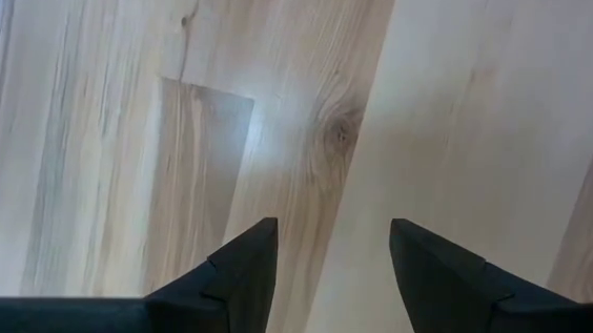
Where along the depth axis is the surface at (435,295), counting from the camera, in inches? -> 2.9 inches.
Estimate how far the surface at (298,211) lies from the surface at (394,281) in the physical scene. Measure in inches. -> 2.0 inches.
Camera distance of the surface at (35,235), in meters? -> 0.156 meters.
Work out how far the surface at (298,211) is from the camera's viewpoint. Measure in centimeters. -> 14.3 centimeters.
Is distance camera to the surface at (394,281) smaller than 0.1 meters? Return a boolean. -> False
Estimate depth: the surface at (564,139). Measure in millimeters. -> 130 millimeters.
